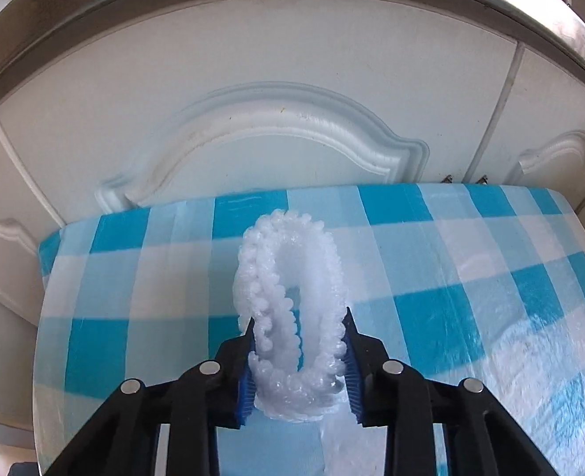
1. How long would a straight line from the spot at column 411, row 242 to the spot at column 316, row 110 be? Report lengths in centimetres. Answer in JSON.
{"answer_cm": 11.4}
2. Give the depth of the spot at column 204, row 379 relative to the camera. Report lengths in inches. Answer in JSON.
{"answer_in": 2.8}
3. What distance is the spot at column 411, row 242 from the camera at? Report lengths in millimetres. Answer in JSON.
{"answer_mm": 183}
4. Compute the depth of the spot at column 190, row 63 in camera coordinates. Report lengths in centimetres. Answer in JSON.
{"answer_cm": 12.5}
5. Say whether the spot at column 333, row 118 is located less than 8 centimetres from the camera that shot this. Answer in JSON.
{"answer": false}
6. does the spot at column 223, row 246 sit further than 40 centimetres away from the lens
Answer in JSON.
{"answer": false}
